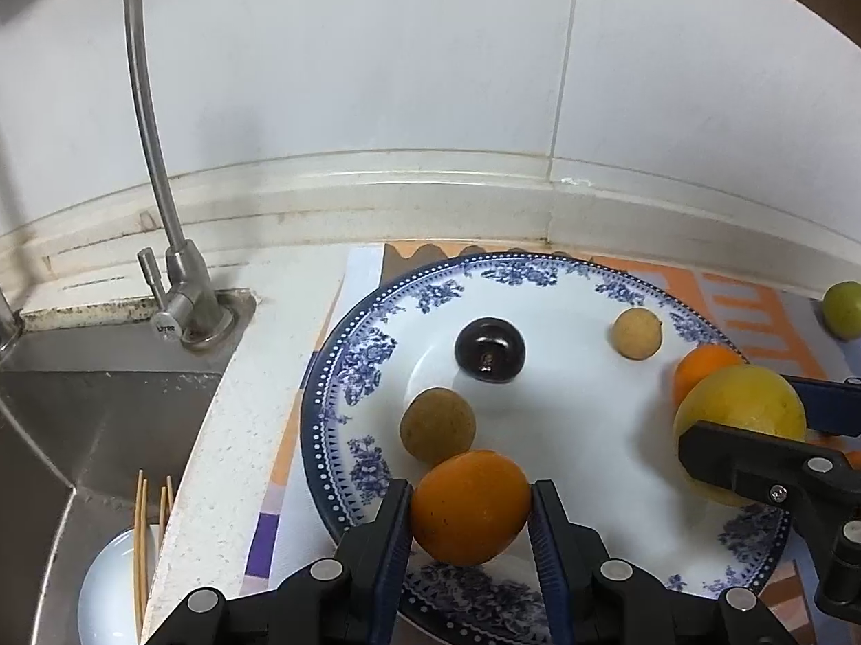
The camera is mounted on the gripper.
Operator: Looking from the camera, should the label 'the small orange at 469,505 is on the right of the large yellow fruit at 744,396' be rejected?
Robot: Yes.
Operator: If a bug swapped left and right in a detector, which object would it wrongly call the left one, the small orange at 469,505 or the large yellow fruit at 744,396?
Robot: The large yellow fruit.
